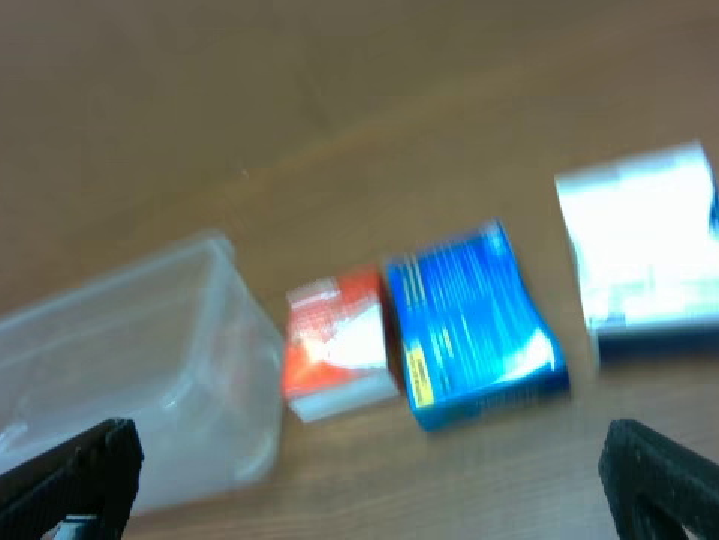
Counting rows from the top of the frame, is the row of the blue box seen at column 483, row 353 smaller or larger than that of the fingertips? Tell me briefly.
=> The row number is smaller for the blue box seen at column 483, row 353.
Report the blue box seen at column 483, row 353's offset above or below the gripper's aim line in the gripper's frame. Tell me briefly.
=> Move the gripper 7.8 centimetres down.
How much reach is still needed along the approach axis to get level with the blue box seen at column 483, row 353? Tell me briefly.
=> Roughly 14.6 centimetres.
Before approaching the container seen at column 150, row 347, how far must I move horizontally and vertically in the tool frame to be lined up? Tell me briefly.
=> Go 16.6 centimetres left and 13.9 centimetres down.
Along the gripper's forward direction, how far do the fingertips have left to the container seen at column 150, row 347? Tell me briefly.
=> About 24.2 centimetres, forward only.
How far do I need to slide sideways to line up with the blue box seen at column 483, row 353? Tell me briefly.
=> 6.2 centimetres right, roughly.
